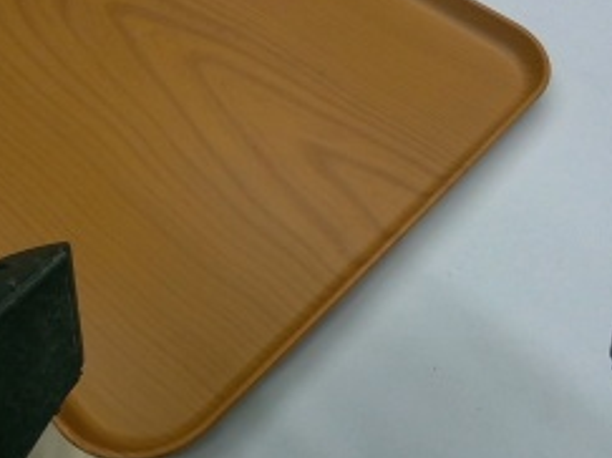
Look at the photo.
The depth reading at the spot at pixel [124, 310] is 20 cm.
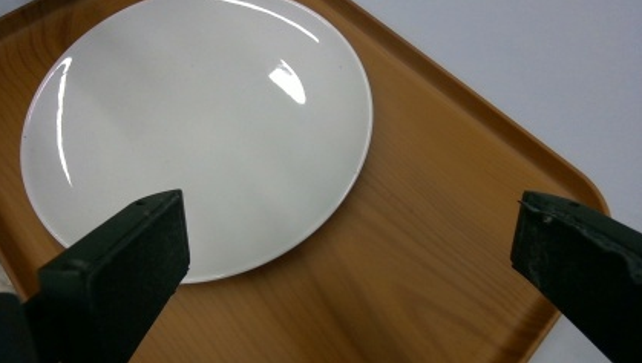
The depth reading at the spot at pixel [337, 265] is 18 cm.
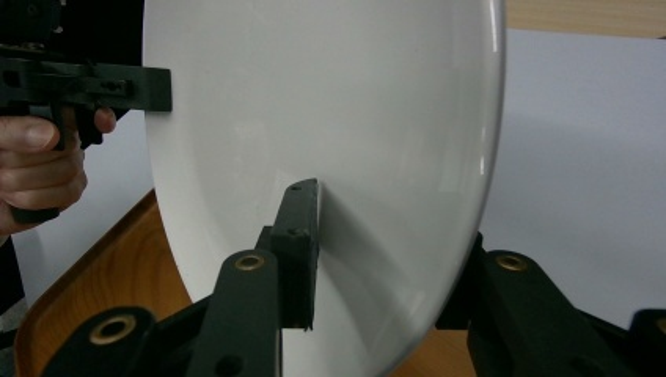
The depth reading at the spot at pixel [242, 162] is 16 cm.
